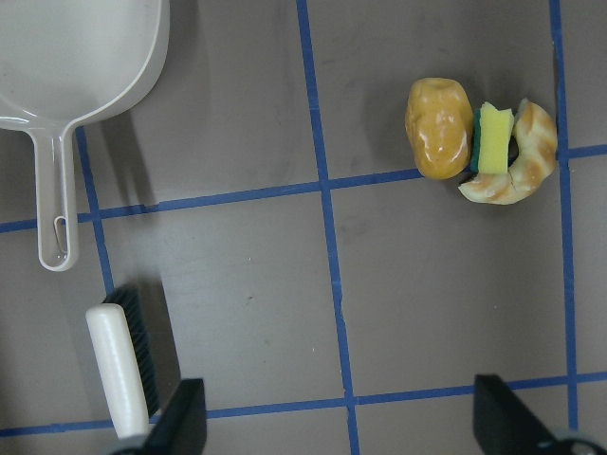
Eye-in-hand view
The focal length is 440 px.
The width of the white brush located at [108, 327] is 3.6 centimetres.
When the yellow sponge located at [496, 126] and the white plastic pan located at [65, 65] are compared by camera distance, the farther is the white plastic pan.
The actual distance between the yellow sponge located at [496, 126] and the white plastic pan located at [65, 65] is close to 41.6 centimetres.
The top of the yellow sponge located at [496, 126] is 6.6 centimetres above the work surface.
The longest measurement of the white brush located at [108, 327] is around 13.7 centimetres.
